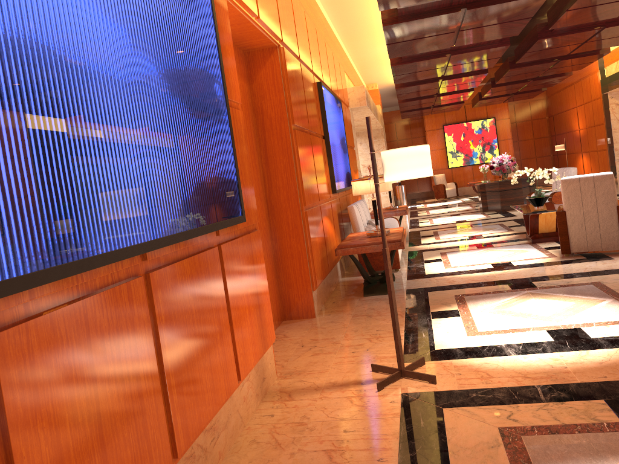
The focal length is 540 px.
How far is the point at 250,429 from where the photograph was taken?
2.96 m

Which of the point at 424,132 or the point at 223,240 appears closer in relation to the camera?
the point at 223,240

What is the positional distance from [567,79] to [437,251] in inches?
567

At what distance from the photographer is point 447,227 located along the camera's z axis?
11.2 meters

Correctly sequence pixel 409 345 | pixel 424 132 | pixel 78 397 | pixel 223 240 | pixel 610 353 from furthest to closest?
pixel 424 132 → pixel 409 345 → pixel 610 353 → pixel 223 240 → pixel 78 397

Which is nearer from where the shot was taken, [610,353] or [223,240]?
[223,240]

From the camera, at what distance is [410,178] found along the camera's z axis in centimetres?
317

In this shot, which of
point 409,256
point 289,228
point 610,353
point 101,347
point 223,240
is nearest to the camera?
point 101,347

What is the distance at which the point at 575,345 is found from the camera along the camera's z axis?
3.53 metres

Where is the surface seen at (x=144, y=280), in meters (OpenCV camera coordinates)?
(-0.64, 0.27, 2.09)

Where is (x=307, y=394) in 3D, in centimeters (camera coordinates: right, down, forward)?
(-1, 115, 334)

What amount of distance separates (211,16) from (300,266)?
2.75 meters

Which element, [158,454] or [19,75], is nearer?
[19,75]

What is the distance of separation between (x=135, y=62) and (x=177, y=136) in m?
0.39

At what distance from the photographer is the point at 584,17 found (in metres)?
8.38

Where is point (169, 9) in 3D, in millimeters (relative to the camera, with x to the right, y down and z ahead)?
(-647, -931, 2478)

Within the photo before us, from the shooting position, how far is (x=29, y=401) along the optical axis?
1401mm

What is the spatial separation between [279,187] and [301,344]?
156cm

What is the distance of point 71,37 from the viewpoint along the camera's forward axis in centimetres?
170

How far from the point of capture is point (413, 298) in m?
5.45

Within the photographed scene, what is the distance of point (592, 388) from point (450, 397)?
29.4 inches

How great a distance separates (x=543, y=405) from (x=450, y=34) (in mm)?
6704

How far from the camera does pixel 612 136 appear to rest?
1588cm
